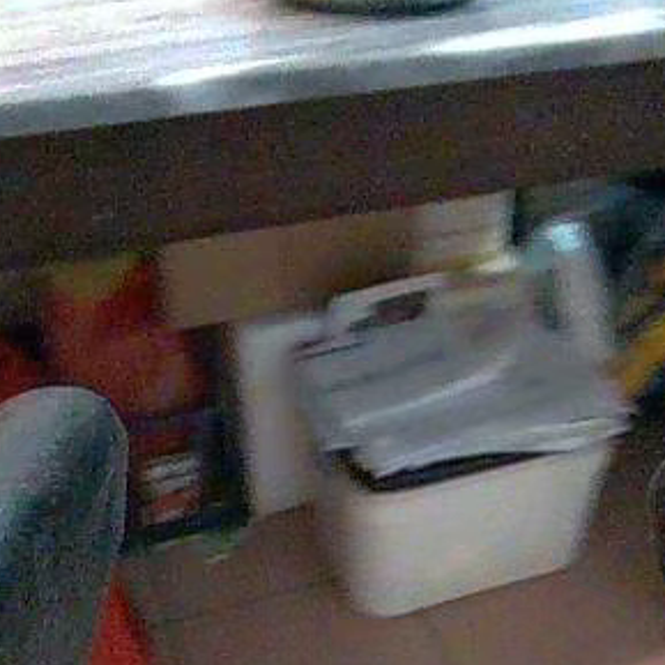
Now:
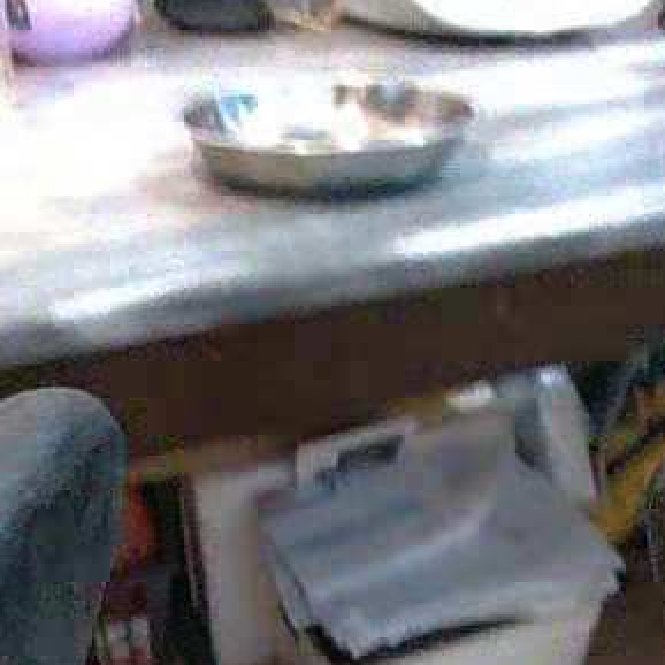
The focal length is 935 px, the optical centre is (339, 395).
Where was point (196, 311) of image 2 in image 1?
[268, 87]
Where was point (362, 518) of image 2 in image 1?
[391, 364]
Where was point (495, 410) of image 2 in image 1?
[519, 276]
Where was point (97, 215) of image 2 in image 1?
[179, 24]
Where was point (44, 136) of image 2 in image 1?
out of view
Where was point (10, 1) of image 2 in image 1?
out of view
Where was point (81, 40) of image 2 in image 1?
out of view
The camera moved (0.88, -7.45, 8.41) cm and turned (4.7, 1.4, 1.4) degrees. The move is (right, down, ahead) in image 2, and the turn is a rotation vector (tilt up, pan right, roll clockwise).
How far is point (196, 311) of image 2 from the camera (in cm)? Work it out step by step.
In image 1: (268, 87)
Lens distortion: small
Without the rotation = (268, 87) rotated by (-4.7, -1.4, -1.4) degrees = (240, 171)
Shift in y = 171 − 311 = -140 px
Pixels from centre = 171 − 395 = -224 px
Depth = (focal length × move down − pixels from centre × move ahead) ÷ shift = (935 × (-7.45) − (-224) × 8.41) ÷ (-140) = (-6965.75 − (-1883.84)) ÷ (-140) = -5081.91 ÷ (-140) = 36.3 cm
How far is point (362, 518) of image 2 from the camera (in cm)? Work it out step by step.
In image 1: (391, 364)
Lens distortion: small
Without the rotation = (391, 364) rotated by (-4.7, -1.4, -1.4) degrees = (368, 440)
Shift in y = 440 − 518 = -78 px
Pixels from centre = 440 − 395 = 45 px
Depth = (focal length × move down − pixels from centre × move ahead) ÷ shift = (935 × (-7.45) − 45 × 8.41) ÷ (-78) = (-6965.75 − 378.45) ÷ (-78) = -7344.2 ÷ (-78) = 94.2 cm
